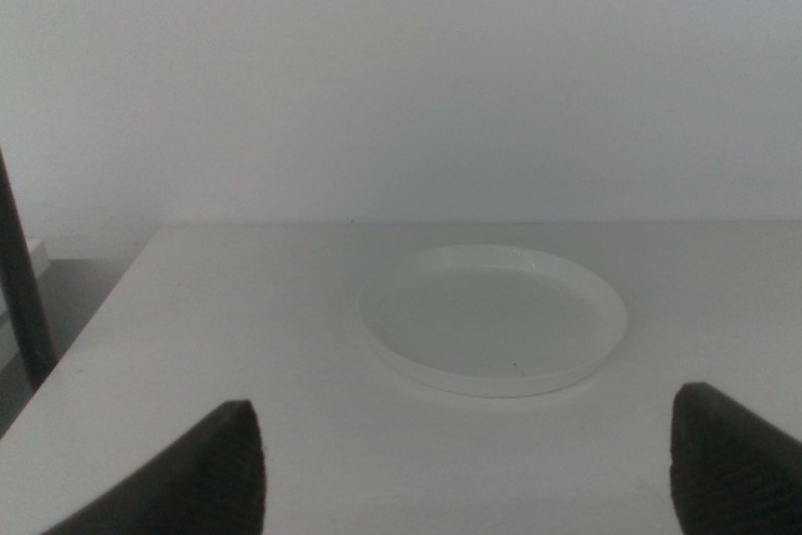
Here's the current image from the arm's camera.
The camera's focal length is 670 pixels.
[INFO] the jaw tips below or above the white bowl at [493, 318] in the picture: Below
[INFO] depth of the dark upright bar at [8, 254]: 399mm
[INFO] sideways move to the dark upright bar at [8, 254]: 266mm left
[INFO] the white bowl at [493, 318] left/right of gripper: Right
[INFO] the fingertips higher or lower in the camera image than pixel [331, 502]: Higher
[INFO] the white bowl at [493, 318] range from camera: 484mm
